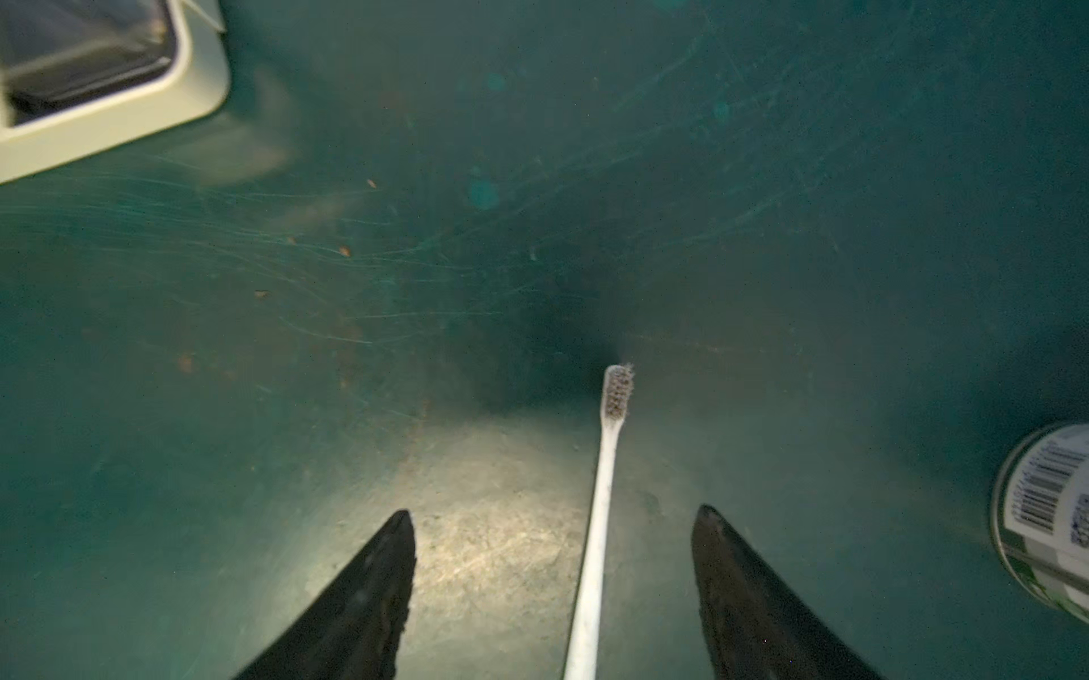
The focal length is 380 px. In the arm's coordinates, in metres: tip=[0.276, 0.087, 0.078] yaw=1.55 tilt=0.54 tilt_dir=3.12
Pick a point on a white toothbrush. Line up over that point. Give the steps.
White toothbrush: at (618, 386)
Going straight down, the gripper lands at: (547, 458)
Gap right in the picture: about 0.029 m
Gap up in the picture: about 0.029 m
Picture right, in the arm's axes = (cos(yaw), sin(yaw)) = (cos(1.55), sin(1.55)) = (0.021, 1.000)
Picture up, in the arm's axes = (-sin(yaw), cos(yaw)) = (-1.000, 0.021)
Move = gap right * picture right + gap up * picture up = 0.029 * (0.021, 1.000) + 0.029 * (-1.000, 0.021) = (-0.028, 0.030) m
New position = tip + move = (0.276, 0.087) + (-0.028, 0.030) = (0.248, 0.117) m
Distance to move = sqrt((-0.028)^2 + 0.030^2) = 0.041 m
Lined up before moving (within 0.02 m)? 0.041 >= 0.02, so no
